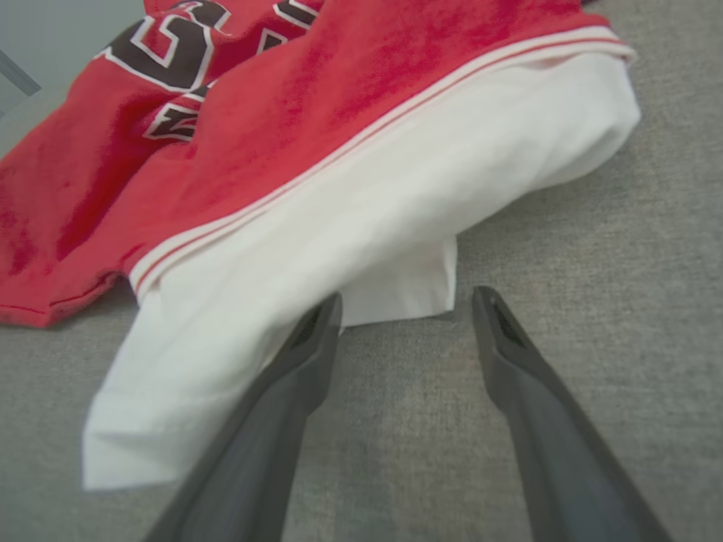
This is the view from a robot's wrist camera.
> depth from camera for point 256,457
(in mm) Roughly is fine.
63
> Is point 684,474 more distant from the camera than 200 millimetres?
Nope
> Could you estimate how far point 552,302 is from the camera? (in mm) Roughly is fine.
89
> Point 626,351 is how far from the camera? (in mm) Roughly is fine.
79
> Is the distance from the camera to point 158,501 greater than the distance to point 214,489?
Yep
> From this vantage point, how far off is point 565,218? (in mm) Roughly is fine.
96
